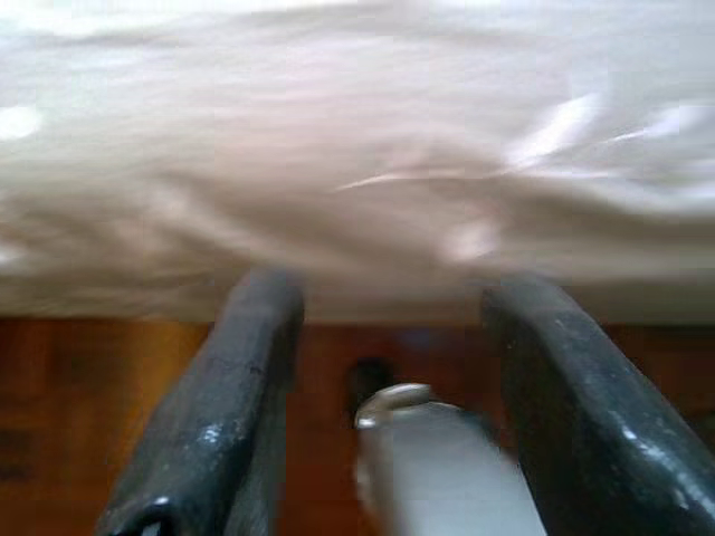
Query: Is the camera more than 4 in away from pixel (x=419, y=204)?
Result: Yes.
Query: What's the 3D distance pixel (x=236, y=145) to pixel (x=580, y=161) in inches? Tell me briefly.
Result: 6.2 in or so.
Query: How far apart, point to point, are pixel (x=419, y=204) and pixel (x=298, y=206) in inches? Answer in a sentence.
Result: I get 2.3 in.
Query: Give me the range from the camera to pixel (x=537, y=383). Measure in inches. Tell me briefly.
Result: 2.9 in.
